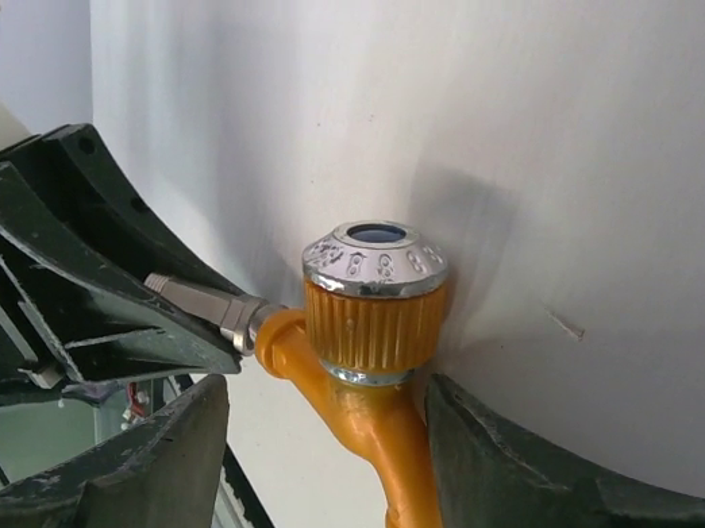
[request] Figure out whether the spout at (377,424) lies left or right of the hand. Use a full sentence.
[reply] To grasp the spout at (377,424), the jaws have to slide right.
